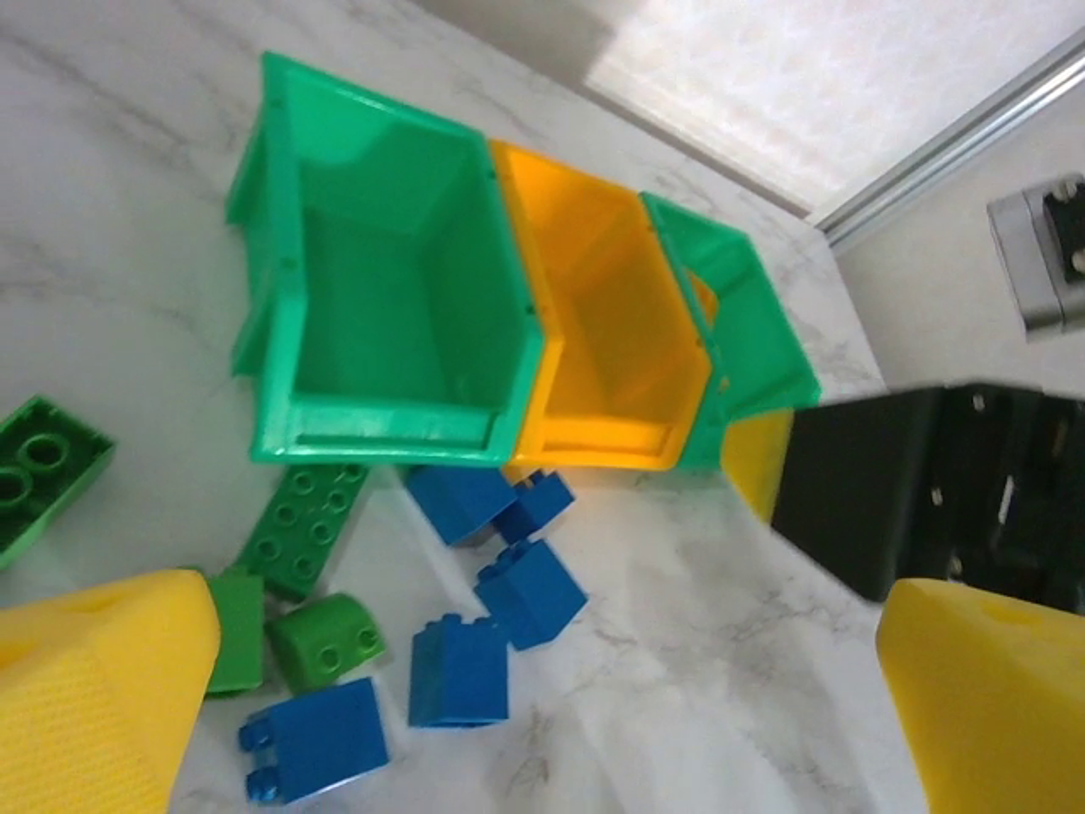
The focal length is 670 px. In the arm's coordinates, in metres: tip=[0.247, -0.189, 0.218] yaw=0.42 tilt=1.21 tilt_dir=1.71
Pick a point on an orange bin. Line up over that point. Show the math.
Orange bin: pixel (602, 324)
Going straight down, the gripper lands at: (206, 746)
Gap right in the picture ≈ 0.170 m
Gap up in the picture ≈ 0.266 m
Picture right, in the arm's axes = (cos(yaw), sin(yaw)) = (cos(0.42), sin(0.42)) = (0.913, 0.408)
Picture up, in the arm's axes = (-sin(yaw), cos(yaw)) = (-0.408, 0.913)
Move = gap right × picture right + gap up × picture up = 0.170 × (0.913, 0.408) + 0.266 × (-0.408, 0.913) = (0.047, 0.312) m
New position = tip + move = (0.247, -0.189) + (0.047, 0.312) = (0.294, 0.123) m
Distance to move = √(0.047² + 0.312²) = 0.316 m
Already lined up (within 0.02 m)? 0.316 ≥ 0.02, so no
